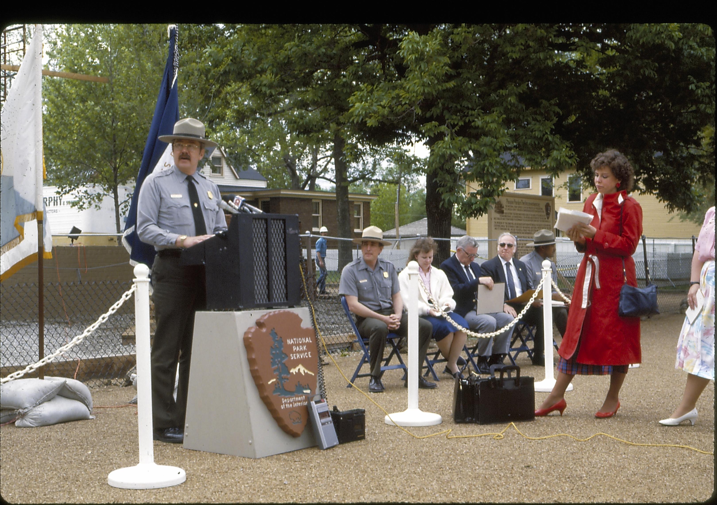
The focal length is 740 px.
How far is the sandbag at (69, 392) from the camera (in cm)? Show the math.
Edges: (44, 377), (92, 403)
Physical span parallel to the image plane ≈ 45.0 cm
Apparent span = √((92 - 44)² + (403 - 377)²) = 55 px
Depth = focal length · physical span / apparent span = 740 · 45.0 / 55 = 605.5 cm
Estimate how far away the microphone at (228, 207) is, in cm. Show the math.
Edges: (218, 201), (237, 213)
Physical span parallel to the image plane ≈ 15.5 cm
Apparent span = √((237 - 218)² + (213 - 201)²) = 22 px
Depth = focal length · physical span / apparent span = 740 · 15.5 / 22 = 521.4 cm
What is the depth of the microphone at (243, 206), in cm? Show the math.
Edges: (219, 205), (264, 211)
Physical span parallel to the image plane ≈ 31.2 cm
Apparent span = √((264 - 219)² + (211 - 205)²) = 45 px
Depth = focal length · physical span / apparent span = 740 · 31.2 / 45 = 513.1 cm
